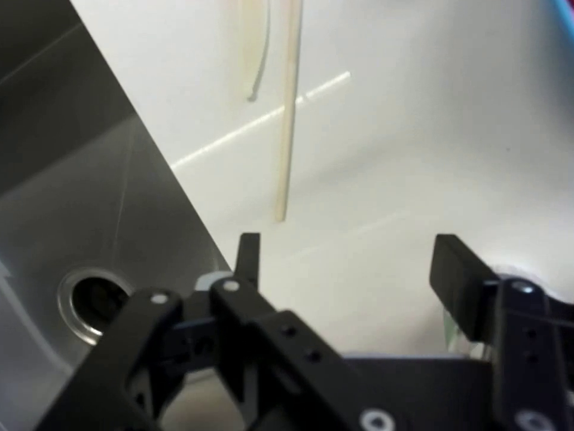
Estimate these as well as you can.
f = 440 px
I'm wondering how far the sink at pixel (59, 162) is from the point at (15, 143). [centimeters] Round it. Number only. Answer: 6
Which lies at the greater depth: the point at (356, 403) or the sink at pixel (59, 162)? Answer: sink at pixel (59, 162)
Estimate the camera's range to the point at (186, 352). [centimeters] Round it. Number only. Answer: 11
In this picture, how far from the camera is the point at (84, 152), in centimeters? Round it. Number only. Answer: 50
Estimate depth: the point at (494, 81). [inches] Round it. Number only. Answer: 9
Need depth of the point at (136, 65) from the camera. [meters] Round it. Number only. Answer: 0.27
